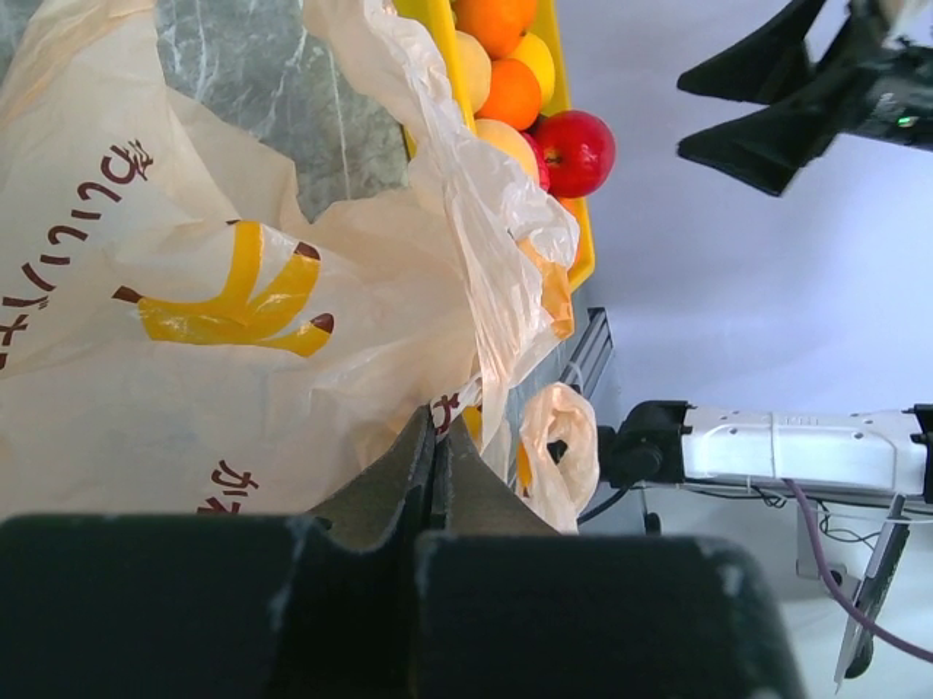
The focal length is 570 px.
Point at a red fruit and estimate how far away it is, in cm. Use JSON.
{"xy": [575, 139], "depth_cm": 50.7}
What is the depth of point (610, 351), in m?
0.891
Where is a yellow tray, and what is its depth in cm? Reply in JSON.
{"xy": [439, 25], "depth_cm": 36.9}
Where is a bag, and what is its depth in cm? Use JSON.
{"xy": [336, 326], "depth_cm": 15.9}
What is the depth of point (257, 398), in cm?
15.8
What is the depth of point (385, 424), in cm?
15.4
